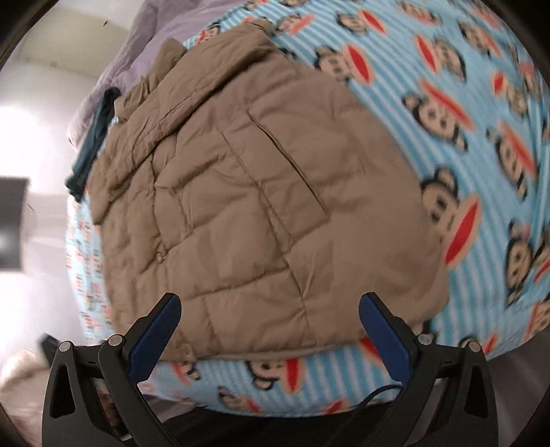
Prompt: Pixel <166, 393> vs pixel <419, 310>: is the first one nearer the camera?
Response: no

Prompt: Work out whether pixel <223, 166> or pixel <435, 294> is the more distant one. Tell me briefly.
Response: Farther: pixel <223, 166>

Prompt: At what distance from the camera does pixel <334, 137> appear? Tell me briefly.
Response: The camera is 6.9 inches from pixel <334, 137>.

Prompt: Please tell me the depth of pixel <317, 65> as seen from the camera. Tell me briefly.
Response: Close to 8.2 inches.

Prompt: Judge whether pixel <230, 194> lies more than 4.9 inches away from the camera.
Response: yes

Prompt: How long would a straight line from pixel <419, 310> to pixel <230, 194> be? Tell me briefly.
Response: approx 8.8 inches

